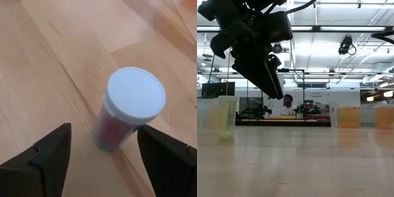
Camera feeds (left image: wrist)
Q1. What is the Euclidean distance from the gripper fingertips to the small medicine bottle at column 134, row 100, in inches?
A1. Around 1.6 in, I'd say.

